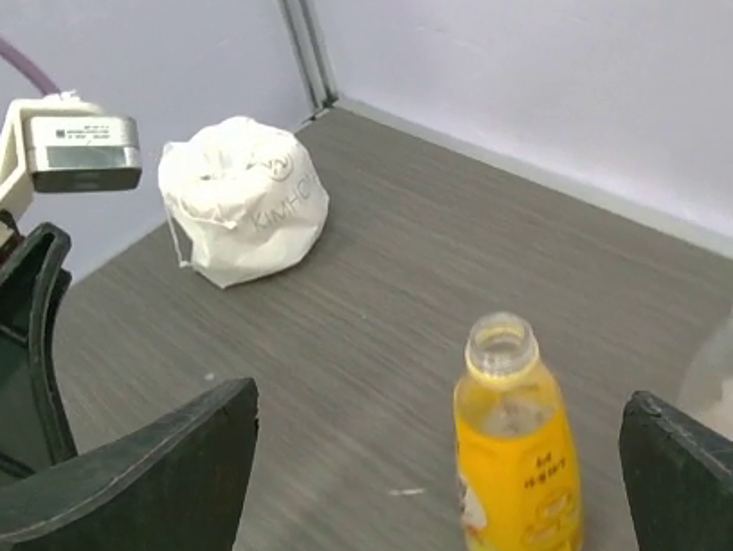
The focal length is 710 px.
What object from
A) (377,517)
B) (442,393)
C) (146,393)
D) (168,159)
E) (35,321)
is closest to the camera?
(35,321)

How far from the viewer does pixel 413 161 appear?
2.507ft

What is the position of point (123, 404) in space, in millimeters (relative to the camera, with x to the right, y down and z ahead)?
(-198, 107, 598)

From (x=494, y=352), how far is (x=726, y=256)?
387 mm

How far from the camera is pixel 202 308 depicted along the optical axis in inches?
26.09

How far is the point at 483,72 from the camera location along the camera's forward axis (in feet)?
2.345

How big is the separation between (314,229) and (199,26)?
11.34 inches

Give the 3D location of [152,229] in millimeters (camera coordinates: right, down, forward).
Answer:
(-236, -50, 821)

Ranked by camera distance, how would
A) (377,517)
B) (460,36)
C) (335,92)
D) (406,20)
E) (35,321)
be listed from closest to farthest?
(35,321), (377,517), (460,36), (406,20), (335,92)

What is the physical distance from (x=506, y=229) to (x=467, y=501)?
35.7cm

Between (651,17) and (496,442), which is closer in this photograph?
(496,442)

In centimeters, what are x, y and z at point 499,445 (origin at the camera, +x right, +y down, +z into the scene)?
(5.8, 7.4, 30.0)

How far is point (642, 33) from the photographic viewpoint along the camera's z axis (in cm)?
55.6

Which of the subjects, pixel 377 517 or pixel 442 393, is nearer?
pixel 377 517

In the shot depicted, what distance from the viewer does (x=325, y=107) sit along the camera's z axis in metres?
0.935

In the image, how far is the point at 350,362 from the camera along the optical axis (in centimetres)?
57.7

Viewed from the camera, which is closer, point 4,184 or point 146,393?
point 4,184

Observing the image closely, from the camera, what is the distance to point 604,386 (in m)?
0.505

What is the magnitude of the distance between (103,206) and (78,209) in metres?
0.027

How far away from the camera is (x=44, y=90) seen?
716 mm

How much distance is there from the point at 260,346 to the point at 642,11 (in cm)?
41.4

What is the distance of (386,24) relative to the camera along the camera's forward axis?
78.1 centimetres

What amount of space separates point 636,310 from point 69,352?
49.6cm
